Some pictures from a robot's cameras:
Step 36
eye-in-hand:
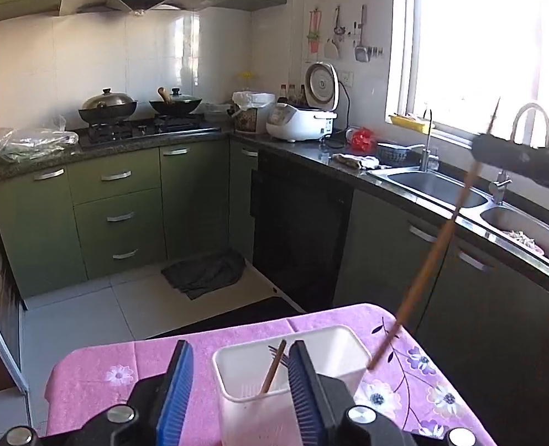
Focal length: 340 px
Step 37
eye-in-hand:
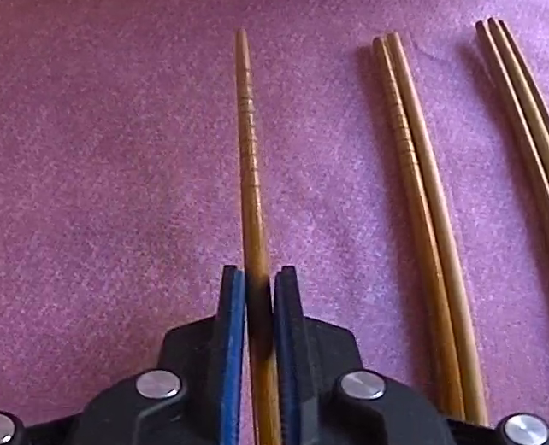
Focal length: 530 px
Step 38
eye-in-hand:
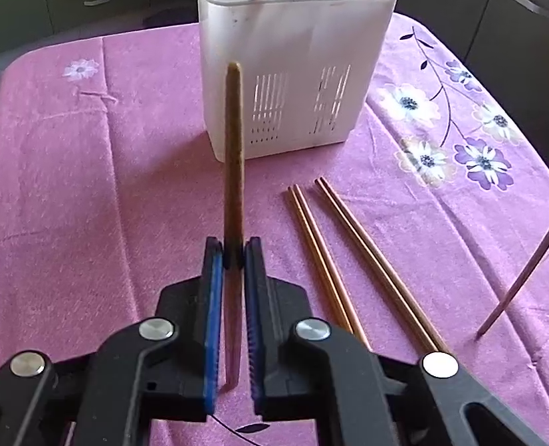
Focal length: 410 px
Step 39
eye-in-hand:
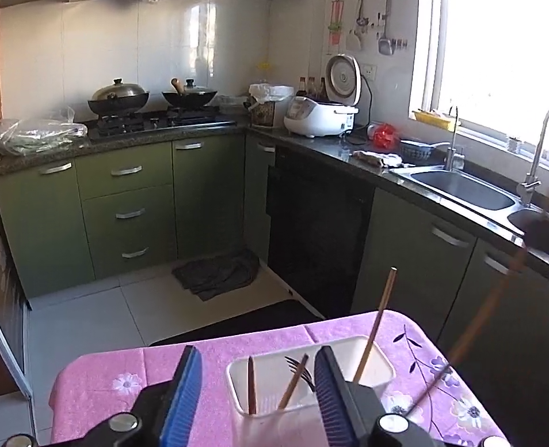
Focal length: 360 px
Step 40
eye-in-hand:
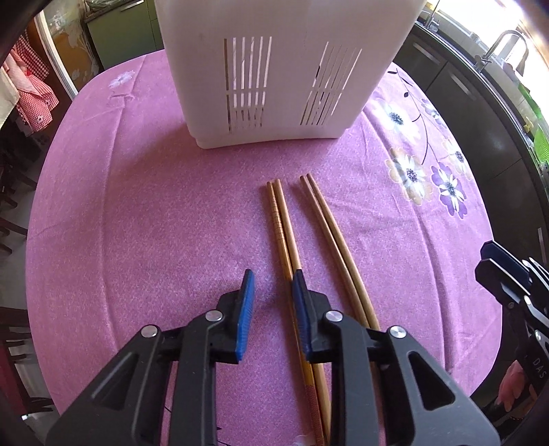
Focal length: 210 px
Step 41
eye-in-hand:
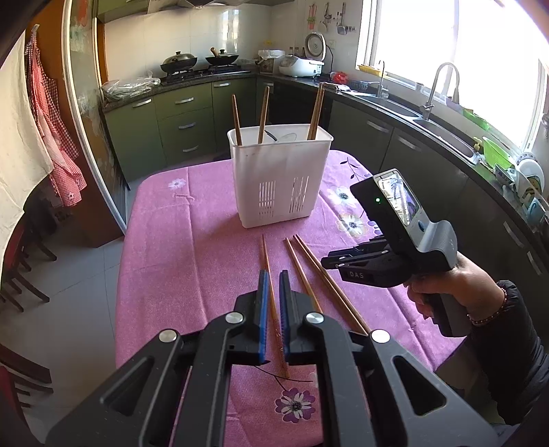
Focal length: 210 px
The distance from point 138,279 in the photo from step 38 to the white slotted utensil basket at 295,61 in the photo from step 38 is 0.20 metres.
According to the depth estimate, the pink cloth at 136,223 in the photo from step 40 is 0.14 metres from the camera.
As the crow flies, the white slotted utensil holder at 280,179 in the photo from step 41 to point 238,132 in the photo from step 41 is 0.10 metres.
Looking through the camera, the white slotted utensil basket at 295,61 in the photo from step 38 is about 0.28 metres away.
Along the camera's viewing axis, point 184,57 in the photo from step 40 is 0.07 metres out.
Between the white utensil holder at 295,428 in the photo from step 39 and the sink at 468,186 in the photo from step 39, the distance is 1.29 metres.
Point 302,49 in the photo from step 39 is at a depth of 2.03 metres.
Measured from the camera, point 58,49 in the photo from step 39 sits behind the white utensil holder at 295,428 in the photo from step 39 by 1.28 metres.
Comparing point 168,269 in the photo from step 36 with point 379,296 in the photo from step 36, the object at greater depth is point 168,269 in the photo from step 36.
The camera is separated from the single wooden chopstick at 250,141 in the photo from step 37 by 0.14 metres.
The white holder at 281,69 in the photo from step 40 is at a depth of 0.10 metres.
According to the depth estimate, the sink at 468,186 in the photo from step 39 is 1.26 metres from the camera.
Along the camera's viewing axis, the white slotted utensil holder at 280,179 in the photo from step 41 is 0.30 metres out.
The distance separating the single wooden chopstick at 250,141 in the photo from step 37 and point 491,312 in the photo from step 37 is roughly 0.09 metres.
